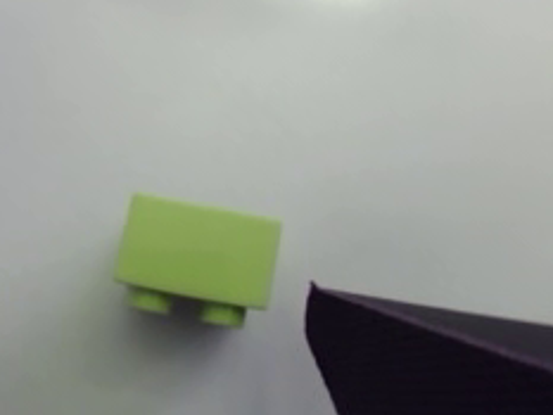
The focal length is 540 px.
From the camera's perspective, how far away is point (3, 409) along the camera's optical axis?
0.123 metres

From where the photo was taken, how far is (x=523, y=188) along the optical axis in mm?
163

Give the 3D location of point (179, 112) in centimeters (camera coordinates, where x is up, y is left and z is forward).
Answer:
(2.6, 2.7, 14.5)

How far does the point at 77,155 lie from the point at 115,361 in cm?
5.7

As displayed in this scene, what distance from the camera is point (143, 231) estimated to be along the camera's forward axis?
0.352 ft

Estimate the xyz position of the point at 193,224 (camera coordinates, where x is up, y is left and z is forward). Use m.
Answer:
(-0.003, 0.017, 0.110)

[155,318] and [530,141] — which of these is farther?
[530,141]

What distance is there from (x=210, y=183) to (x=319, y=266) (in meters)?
0.037

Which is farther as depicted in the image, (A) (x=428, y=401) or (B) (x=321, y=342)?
(B) (x=321, y=342)

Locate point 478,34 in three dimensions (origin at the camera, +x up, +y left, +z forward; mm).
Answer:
(56, -72, 170)

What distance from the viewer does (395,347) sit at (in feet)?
0.269

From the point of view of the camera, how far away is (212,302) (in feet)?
0.360

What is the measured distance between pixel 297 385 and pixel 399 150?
0.072m

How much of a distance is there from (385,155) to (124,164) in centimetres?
7.4

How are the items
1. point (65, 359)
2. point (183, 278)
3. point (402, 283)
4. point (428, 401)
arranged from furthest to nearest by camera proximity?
point (402, 283) > point (65, 359) > point (183, 278) > point (428, 401)

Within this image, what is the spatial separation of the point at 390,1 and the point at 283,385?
12.2 cm

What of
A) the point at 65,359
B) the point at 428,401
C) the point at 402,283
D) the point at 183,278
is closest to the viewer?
the point at 428,401

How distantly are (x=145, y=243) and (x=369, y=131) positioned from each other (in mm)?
78

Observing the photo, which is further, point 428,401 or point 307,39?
point 307,39

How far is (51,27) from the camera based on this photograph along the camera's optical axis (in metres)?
0.143

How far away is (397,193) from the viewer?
0.154 metres

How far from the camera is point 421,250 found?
0.152 m

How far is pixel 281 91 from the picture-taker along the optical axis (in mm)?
152
